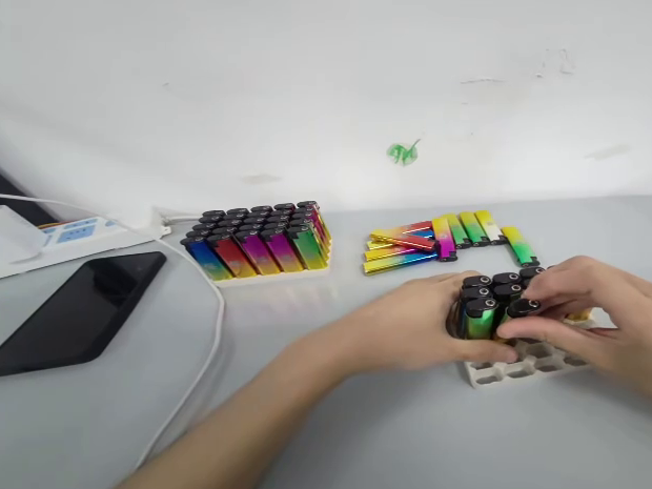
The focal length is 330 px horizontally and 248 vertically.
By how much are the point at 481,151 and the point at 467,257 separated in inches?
7.23

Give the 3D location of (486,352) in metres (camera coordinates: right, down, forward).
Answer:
(0.107, 0.099, 0.212)

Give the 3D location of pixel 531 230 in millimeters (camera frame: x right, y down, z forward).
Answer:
(305, -25, 444)

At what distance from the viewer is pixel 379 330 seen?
0.21 m

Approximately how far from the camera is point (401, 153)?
40.9 centimetres

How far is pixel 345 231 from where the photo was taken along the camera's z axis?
457 mm

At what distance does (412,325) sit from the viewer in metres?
0.21

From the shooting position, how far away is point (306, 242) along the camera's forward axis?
343mm

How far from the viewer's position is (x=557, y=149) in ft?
1.17

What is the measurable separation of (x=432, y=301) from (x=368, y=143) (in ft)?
0.96

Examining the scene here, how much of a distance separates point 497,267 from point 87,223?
0.52 meters

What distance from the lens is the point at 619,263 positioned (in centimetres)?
40.5

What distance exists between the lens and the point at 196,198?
52.8cm

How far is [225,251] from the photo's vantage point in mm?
360

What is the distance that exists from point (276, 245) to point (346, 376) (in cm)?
18.1

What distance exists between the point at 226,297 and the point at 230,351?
8.3cm

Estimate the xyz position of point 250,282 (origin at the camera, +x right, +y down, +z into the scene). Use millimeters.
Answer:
(-72, 51, 394)
